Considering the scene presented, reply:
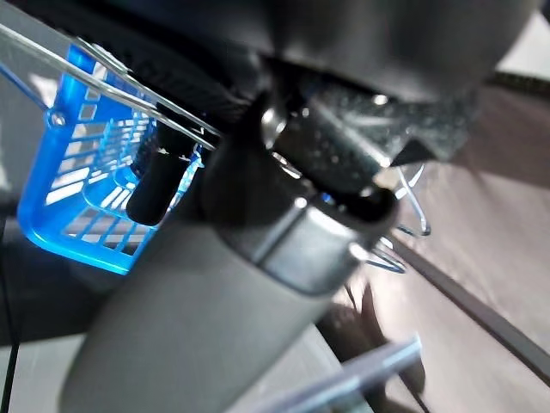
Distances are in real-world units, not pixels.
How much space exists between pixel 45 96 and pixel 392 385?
118.9 centimetres

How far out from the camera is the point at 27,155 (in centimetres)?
46.1

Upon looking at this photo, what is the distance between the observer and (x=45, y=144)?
0.20 metres

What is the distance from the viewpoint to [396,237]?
2.803 ft

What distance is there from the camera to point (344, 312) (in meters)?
0.98

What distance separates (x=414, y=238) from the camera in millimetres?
813

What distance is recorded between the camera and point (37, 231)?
0.734 feet

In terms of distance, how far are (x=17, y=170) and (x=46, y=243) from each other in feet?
1.25

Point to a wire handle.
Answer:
(106, 89)

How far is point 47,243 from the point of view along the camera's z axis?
22.8cm

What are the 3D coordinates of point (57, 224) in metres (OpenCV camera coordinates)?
(-0.210, 0.004, 0.241)

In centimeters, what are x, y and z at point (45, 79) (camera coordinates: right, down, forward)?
(-39.2, -23.7, 42.0)

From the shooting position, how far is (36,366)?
0.51 meters
